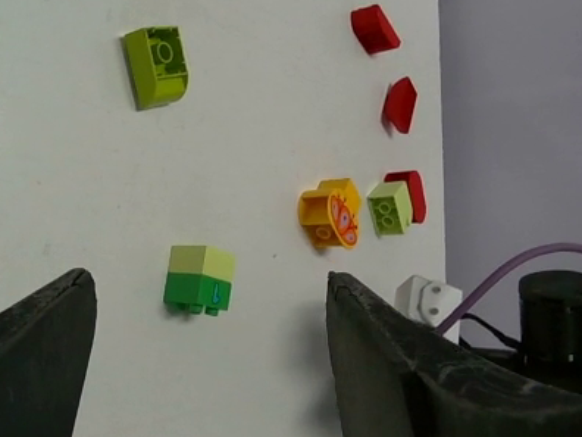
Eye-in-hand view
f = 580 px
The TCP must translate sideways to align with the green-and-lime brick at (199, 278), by 1.6 cm to the left.
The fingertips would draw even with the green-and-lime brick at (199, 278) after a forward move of 12.5 cm.
